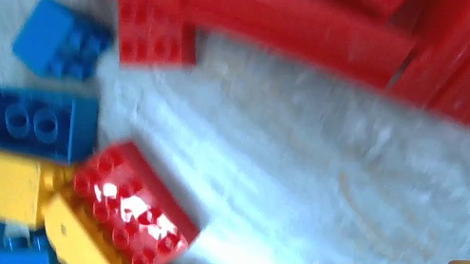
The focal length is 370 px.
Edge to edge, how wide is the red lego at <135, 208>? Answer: In reality, the red lego at <135, 208> is 4cm wide.
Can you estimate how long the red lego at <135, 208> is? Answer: Tip to tip, the red lego at <135, 208> measures about 6cm.
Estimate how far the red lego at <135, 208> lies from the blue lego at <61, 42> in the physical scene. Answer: The blue lego at <61, 42> and the red lego at <135, 208> are 8cm apart.
